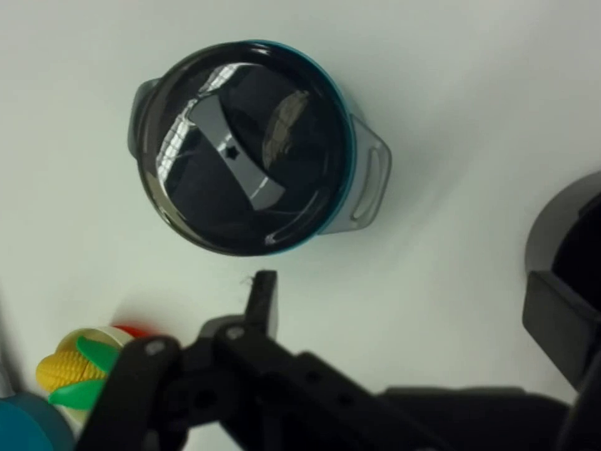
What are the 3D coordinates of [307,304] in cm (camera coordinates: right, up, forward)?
(0.5, -5.7, 33.2)

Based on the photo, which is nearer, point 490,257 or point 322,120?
point 322,120

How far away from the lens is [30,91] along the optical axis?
1.244ft

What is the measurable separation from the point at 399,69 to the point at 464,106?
4.7cm

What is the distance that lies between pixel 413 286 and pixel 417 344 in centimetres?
4.1

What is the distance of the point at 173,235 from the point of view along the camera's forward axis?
356 millimetres

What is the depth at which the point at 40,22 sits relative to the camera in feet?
1.208

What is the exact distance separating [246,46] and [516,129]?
170 mm

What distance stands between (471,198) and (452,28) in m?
0.106

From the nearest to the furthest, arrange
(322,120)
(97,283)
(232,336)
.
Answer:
(232,336) → (322,120) → (97,283)

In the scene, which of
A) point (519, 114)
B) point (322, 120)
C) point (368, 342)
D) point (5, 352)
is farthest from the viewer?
point (5, 352)

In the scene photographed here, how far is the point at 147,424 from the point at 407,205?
244 millimetres

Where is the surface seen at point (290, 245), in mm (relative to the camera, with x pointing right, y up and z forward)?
(-5, -11, 242)

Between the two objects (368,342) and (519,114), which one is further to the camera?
(368,342)

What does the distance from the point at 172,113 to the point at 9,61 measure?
0.234m

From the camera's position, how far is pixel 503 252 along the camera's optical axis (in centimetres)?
29.0

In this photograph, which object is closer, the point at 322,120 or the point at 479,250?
the point at 322,120

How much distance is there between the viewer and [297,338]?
33.8cm

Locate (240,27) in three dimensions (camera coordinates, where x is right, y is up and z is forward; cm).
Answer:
(-4.2, 13.8, 32.1)

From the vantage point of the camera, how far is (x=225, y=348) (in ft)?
0.358

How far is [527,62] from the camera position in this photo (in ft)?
0.897

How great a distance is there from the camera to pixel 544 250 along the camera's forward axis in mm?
272

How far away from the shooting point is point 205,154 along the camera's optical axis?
24.0 cm
